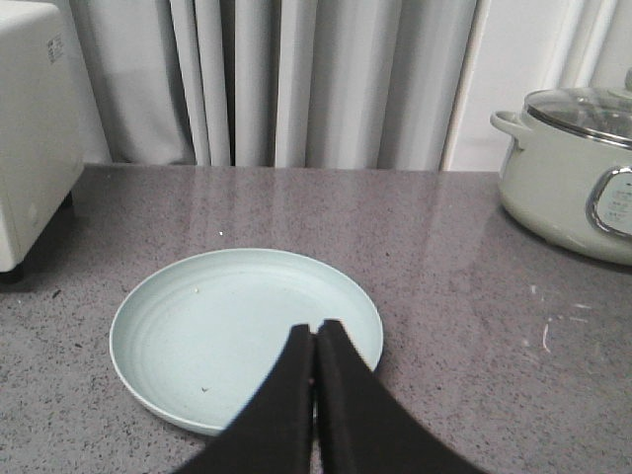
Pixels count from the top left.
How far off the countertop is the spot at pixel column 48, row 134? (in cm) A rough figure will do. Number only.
11
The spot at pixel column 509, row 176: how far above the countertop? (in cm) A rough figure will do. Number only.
6
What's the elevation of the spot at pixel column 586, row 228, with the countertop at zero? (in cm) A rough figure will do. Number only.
5
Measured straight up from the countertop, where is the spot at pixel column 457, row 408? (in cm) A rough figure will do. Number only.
0
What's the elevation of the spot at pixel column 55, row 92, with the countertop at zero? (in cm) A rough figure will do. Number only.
14
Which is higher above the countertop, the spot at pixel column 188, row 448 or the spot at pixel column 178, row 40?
spot at pixel column 178, row 40
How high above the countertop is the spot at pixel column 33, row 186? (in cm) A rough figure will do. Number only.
8
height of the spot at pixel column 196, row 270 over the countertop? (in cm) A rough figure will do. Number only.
2
